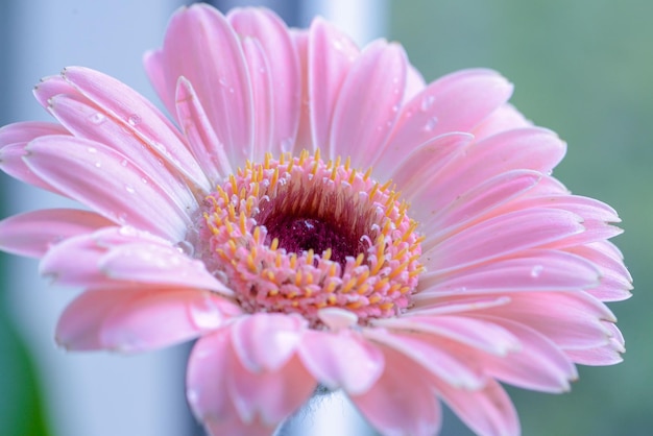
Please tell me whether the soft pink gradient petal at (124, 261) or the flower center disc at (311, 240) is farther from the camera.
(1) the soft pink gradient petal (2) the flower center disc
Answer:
2
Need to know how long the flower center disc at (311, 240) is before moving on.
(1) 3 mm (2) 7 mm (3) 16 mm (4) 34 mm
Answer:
4
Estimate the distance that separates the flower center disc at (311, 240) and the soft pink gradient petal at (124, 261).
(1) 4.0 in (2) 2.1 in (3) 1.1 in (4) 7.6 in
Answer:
2
